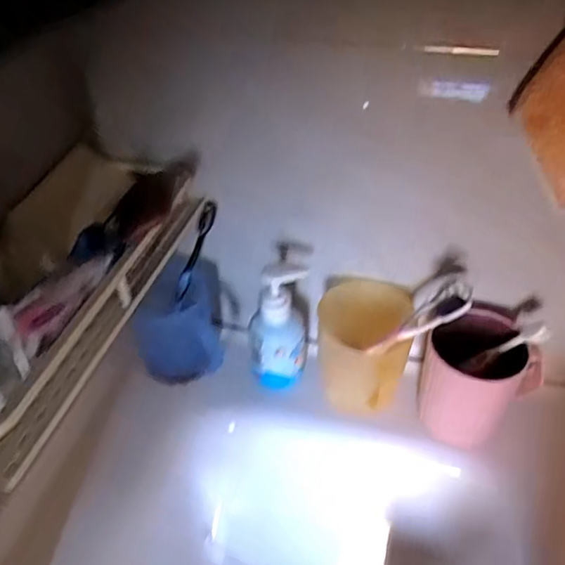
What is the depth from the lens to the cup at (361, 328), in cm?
51.4
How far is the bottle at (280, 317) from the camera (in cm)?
52.7
